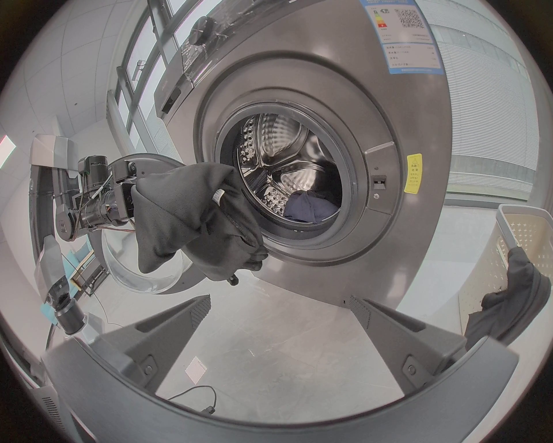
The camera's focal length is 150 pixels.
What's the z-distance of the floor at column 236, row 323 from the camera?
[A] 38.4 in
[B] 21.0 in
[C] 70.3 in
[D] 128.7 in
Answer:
[B] 21.0 in
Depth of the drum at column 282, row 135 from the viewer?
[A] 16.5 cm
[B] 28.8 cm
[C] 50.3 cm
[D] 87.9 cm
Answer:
[C] 50.3 cm
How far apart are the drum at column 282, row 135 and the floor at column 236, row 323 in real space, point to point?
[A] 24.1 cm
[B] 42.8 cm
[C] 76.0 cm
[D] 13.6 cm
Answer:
[C] 76.0 cm
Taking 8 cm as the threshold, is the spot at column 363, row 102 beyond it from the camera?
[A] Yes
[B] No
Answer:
[A] Yes
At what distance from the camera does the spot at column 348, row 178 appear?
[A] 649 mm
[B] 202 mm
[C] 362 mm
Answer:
[B] 202 mm
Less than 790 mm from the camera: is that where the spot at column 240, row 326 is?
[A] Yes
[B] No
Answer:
[A] Yes
